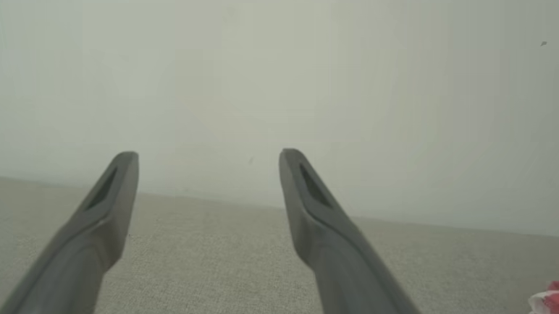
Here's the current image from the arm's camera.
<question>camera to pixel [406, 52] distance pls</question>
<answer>Looks like 20.6 in.</answer>
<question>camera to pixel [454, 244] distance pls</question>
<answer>Looks like 16.2 in.</answer>
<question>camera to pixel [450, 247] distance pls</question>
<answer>Looks like 15.9 in.</answer>
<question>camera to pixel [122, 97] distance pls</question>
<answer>Looks like 23.3 in.</answer>
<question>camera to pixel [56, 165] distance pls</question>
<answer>Looks like 25.9 in.</answer>
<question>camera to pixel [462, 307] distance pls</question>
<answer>Looks like 12.6 in.</answer>
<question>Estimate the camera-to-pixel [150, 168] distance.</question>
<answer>24.9 in, roughly.</answer>
